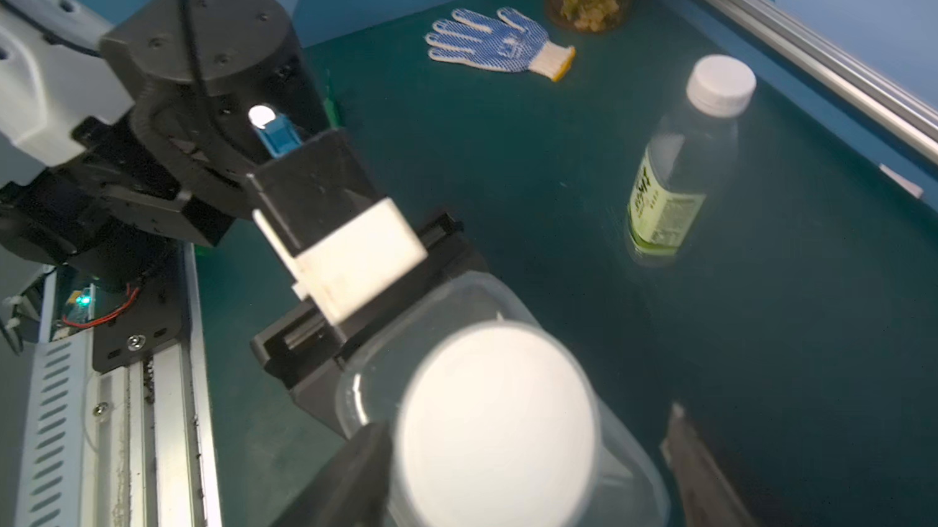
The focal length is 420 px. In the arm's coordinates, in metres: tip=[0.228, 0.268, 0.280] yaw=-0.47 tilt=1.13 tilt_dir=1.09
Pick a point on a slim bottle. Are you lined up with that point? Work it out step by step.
Slim bottle: at (691, 154)
Spot straight below the gripper: (547, 451)
Offset right in the image ≈ 0.119 m
Offset up in the image ≈ 0.205 m
Image right, in the arm's axes = (cos(yaw), sin(yaw)) = (cos(-0.47), sin(-0.47)) = (0.892, -0.453)
Image up, in the arm's axes = (-sin(yaw), cos(yaw)) = (0.453, 0.892)
Move = offset right · image right + offset up · image up = 0.119 · (0.892, -0.453) + 0.205 · (0.453, 0.892) = (0.199, 0.129) m
New position = tip + move = (0.228, 0.268) + (0.199, 0.129) = (0.427, 0.397) m
Length of the move = √(0.199² + 0.129²) = 0.237 m
Lined up (within 0.02 m)? 0.237 ≥ 0.02, so no
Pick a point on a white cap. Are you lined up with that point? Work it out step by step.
White cap: at (720, 89)
Spot straight below the gripper: (547, 451)
Offset right in the image ≈ 0.123 m
Offset up in the image ≈ 0.213 m
Image right, in the arm's axes = (cos(yaw), sin(yaw)) = (cos(-0.47), sin(-0.47)) = (0.892, -0.453)
Image up, in the arm's axes = (-sin(yaw), cos(yaw)) = (0.453, 0.892)
Move = offset right · image right + offset up · image up = 0.123 · (0.892, -0.453) + 0.213 · (0.453, 0.892) = (0.206, 0.134) m
New position = tip + move = (0.228, 0.268) + (0.206, 0.134) = (0.434, 0.402) m
Length of the move = √(0.206² + 0.134²) = 0.246 m
Lined up (within 0.02 m)? 0.246 ≥ 0.02, so no
